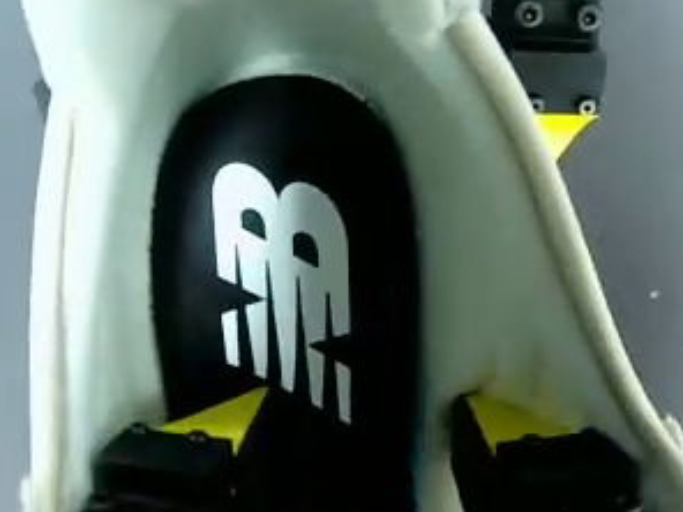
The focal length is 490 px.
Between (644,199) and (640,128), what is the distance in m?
0.024

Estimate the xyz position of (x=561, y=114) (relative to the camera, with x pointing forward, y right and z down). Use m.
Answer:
(0.086, 0.044, -0.028)

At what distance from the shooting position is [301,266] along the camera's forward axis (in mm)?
99

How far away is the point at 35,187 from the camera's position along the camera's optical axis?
0.146 meters

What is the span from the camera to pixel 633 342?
0.447ft

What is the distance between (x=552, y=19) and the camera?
0.252 ft

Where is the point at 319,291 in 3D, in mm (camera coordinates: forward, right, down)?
(100, -4, 7)

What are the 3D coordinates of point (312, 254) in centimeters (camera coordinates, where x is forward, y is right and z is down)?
(9.9, -0.6, 0.0)

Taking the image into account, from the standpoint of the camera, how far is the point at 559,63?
0.080 meters

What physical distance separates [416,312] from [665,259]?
0.325ft

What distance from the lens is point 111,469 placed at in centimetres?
7.3

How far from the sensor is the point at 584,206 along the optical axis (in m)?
0.137

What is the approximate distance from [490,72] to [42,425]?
3.12 inches

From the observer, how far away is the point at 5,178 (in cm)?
14.6

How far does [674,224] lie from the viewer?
0.136 m

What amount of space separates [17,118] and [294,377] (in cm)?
14.1
